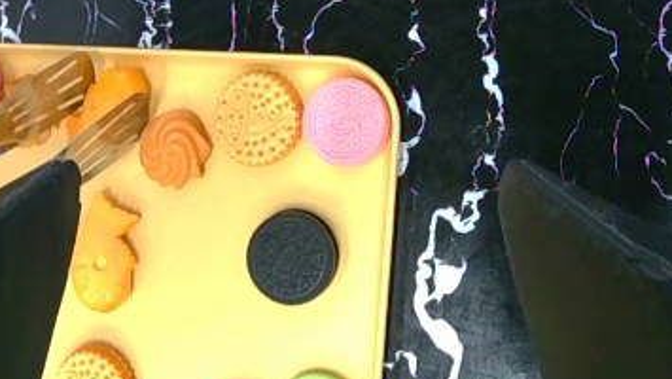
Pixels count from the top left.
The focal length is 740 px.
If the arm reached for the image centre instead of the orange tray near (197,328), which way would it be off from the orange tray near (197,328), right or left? Right
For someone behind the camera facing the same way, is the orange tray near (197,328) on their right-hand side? No
